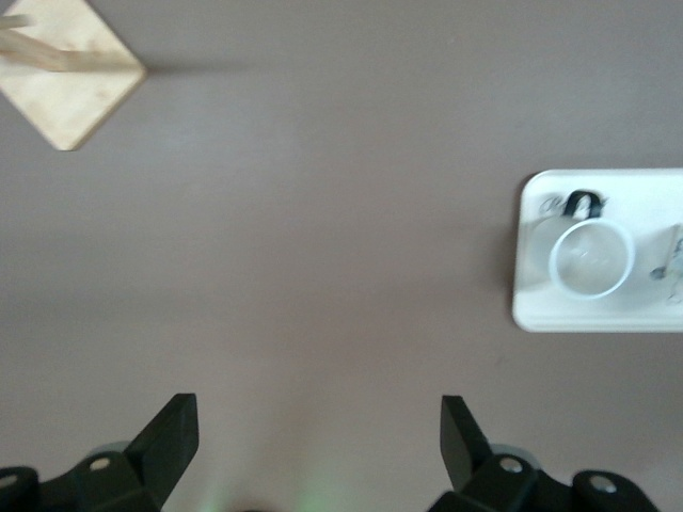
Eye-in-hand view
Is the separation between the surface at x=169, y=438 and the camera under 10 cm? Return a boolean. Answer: false
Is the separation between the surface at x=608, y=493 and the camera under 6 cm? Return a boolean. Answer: false
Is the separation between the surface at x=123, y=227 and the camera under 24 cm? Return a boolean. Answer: false
